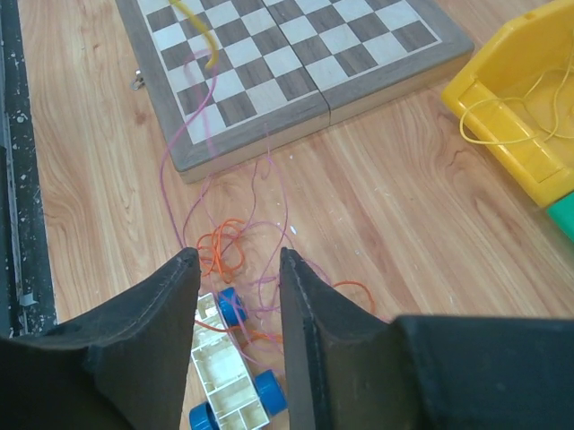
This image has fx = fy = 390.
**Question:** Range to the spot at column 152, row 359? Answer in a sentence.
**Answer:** Its depth is about 3.2 inches.

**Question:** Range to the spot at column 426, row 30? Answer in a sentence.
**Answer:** Its depth is about 14.4 inches.

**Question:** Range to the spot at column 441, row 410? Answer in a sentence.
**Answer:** Its depth is about 1.2 inches.

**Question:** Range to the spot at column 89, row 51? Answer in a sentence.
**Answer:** Its depth is about 16.8 inches.

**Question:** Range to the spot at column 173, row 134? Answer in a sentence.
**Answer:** Its depth is about 13.4 inches.

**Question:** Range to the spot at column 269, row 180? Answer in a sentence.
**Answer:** Its depth is about 13.5 inches.

